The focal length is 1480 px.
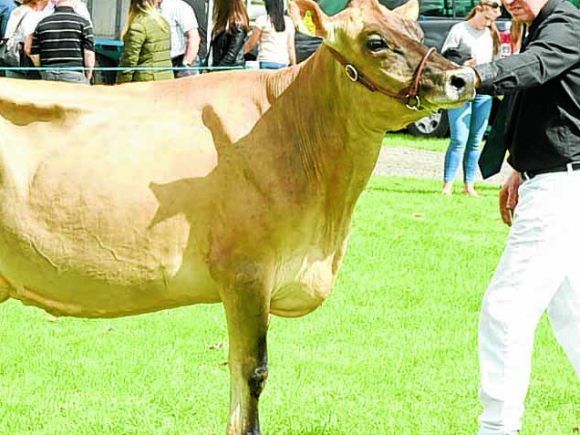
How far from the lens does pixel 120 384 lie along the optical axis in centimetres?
799

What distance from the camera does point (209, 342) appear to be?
30.0 ft

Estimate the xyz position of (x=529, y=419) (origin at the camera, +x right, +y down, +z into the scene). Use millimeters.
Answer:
(1225, 1037, 7660)

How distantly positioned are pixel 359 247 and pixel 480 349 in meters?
6.05

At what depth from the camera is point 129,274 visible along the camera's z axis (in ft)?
20.5

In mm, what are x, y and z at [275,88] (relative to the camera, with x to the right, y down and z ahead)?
(-62, -565, 6523)

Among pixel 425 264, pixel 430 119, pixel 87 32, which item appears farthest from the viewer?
pixel 430 119

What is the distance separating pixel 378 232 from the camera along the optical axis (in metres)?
13.4

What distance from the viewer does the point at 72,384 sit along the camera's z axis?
26.1 feet

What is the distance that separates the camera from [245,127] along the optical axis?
6393 mm

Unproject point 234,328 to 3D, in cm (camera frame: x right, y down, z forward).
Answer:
(-23, 47, 627)

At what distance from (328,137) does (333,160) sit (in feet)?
0.33

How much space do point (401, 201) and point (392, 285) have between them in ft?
14.0

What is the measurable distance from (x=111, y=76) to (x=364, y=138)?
15.9 metres

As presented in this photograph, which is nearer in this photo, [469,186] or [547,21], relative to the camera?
[547,21]

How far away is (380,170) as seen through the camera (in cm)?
1801

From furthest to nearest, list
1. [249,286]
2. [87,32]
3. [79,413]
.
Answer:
[87,32], [79,413], [249,286]

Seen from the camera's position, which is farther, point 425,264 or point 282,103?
point 425,264

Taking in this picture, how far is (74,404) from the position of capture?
297 inches

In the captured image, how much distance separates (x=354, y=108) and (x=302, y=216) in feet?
1.66

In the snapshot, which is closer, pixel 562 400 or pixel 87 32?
pixel 562 400

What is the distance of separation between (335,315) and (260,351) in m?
3.74

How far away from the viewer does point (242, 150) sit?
633 cm
